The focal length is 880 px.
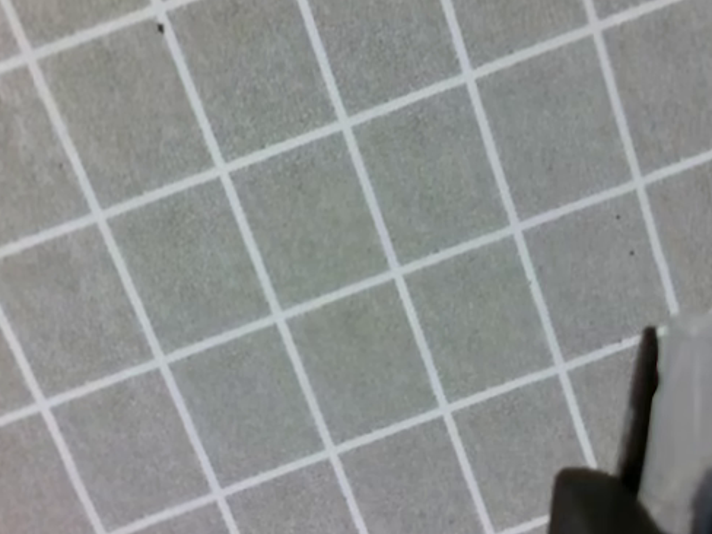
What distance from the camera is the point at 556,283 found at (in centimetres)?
27.5

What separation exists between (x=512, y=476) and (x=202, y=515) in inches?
3.97

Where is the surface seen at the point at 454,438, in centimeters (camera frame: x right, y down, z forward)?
(3.1, 5.5, 28.4)

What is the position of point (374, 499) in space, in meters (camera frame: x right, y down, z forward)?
(0.006, 0.075, 0.285)

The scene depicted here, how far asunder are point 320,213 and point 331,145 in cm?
2.0

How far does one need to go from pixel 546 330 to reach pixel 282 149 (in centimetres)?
9.8

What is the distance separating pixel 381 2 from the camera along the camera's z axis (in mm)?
252

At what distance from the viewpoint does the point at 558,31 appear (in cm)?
25.9

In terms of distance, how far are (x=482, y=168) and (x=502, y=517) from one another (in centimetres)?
11.3

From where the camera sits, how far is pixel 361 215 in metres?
0.265

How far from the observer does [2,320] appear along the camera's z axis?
0.854 feet

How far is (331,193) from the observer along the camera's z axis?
0.862 ft

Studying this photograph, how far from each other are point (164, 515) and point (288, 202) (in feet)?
0.358

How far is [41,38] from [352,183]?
96mm

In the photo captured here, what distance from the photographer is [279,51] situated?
0.252 meters

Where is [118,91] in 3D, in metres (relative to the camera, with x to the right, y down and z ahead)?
(-0.067, -0.049, 0.249)

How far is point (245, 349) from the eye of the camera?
0.271m

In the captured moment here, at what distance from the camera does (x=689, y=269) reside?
10.95 inches
